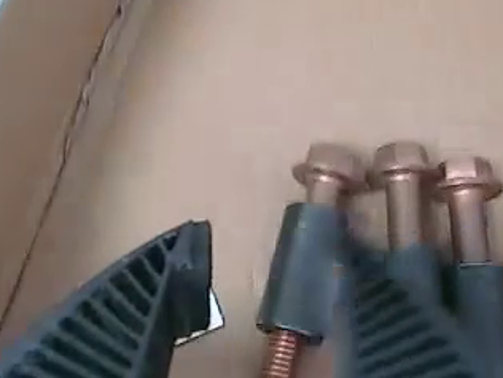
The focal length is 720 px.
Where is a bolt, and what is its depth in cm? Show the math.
Pixel: (470, 182)
Opposite edges: (457, 260), (473, 157)
Size in the image = √((473 - 457)² + (260 - 157)²) = 104 px
Real size ≈ 2.9 cm
Distance from the camera = focal length × real size / size in the image = 720 × 2.9 / 104 = 20.1 cm
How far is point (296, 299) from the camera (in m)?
0.179
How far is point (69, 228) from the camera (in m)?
0.198
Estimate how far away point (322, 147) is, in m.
0.201
